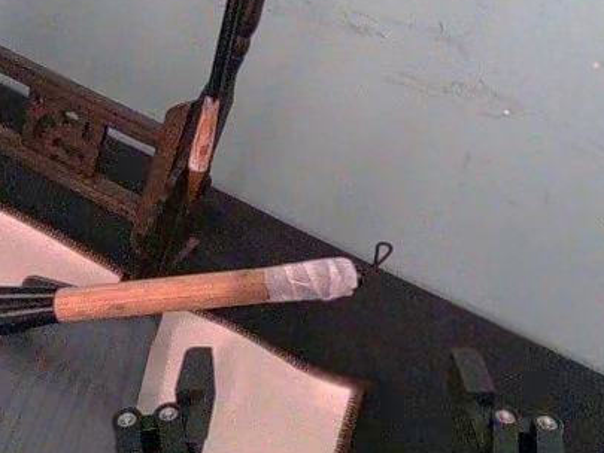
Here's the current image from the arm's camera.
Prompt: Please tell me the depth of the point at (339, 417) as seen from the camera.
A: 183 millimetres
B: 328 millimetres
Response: B

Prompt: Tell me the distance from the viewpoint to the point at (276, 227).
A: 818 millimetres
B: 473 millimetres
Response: B

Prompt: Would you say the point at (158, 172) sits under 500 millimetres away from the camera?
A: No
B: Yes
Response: B

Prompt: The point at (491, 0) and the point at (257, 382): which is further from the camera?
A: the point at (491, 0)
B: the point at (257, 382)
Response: A

